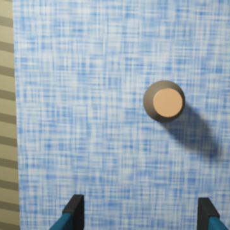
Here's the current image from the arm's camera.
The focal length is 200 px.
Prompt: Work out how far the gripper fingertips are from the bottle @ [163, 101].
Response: The Euclidean distance from the gripper fingertips to the bottle @ [163, 101] is 4.8 in.

